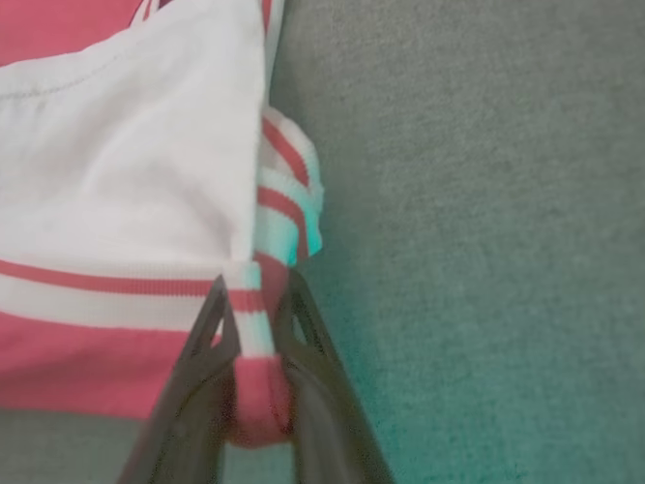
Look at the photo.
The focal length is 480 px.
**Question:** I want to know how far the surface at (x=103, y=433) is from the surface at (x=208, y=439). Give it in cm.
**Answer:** 9.1 cm

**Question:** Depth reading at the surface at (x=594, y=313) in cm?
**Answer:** 12.2 cm

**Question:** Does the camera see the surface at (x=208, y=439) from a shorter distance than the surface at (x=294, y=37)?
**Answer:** yep

